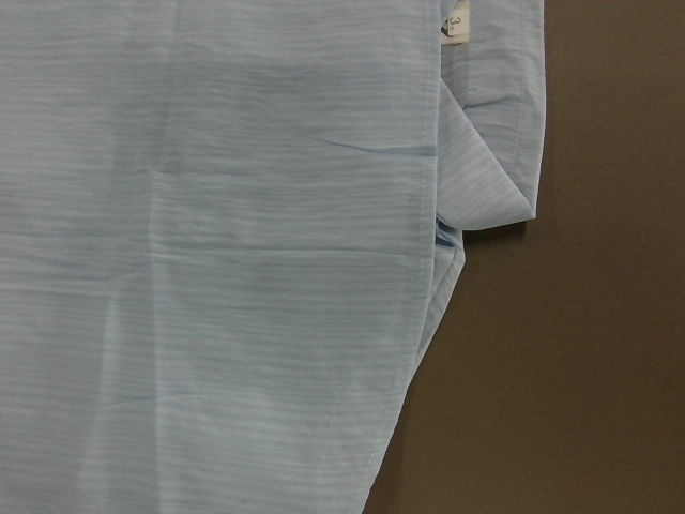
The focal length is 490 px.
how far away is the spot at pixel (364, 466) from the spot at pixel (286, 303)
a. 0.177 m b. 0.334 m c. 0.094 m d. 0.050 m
c
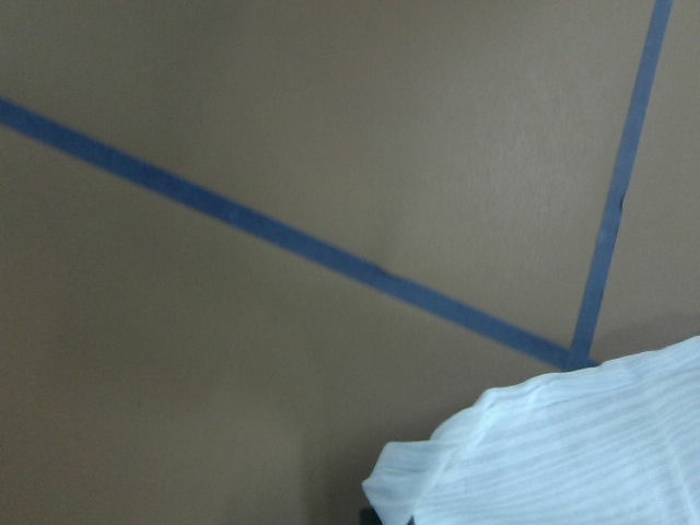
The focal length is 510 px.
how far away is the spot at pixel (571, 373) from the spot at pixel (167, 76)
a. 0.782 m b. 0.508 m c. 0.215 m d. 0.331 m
c
